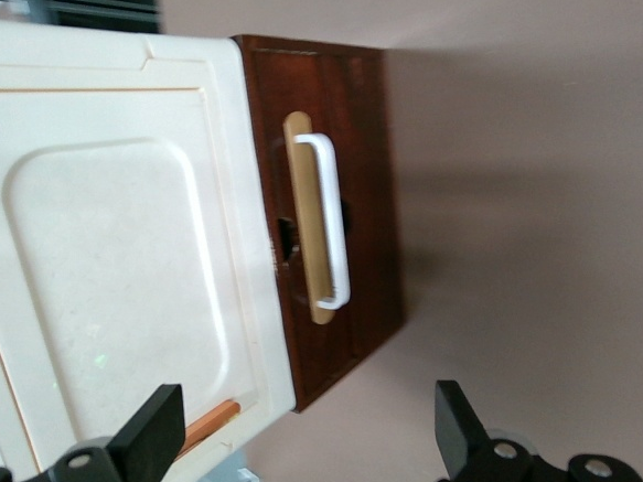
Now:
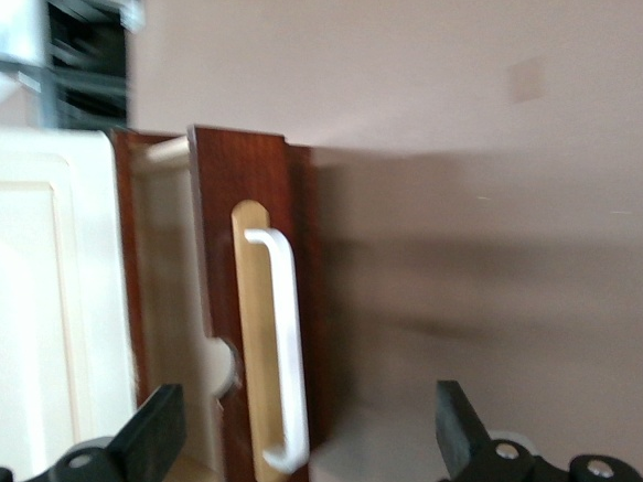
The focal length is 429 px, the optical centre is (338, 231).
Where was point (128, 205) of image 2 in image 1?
[256, 106]
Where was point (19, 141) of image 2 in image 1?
[173, 46]
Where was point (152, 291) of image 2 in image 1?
[279, 186]
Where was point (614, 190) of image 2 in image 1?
out of view
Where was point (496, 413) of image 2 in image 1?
[572, 269]
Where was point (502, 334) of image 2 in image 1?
[580, 203]
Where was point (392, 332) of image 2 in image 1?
[470, 215]
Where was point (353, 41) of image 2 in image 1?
out of view
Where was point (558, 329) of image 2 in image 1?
[635, 191]
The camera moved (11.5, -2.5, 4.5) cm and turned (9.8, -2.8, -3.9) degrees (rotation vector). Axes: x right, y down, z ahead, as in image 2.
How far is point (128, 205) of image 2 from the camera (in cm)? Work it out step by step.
In image 1: (256, 106)
Lens distortion: small
Corrected for the turn = (256, 106) rotated by (-9.8, 2.8, 3.9) degrees = (286, 179)
Disparity in x = 286 - 128 = 158 px
Pixels from centre = 286 - 338 = -52 px
Depth = (focal length * move right - pixels from centre * move ahead) / disparity = (429 * 11.5 - (-52) * 4.5) / 158 = (4933.5 - (-234)) / 158 = 5167.5 / 158 = 32.7 cm
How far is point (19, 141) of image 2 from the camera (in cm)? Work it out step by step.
In image 1: (173, 46)
Lens distortion: small
Corrected for the turn = (173, 46) rotated by (-9.8, 2.8, 3.9) degrees = (215, 121)
Disparity in x = 215 - 19 = 196 px
Pixels from centre = 215 - 338 = -123 px
Depth = (focal length * move right - pixels from centre * move ahead) / disparity = (429 * 11.5 - (-123) * 4.5) / 196 = (4933.5 - (-553.5)) / 196 = 5487 / 196 = 28.0 cm
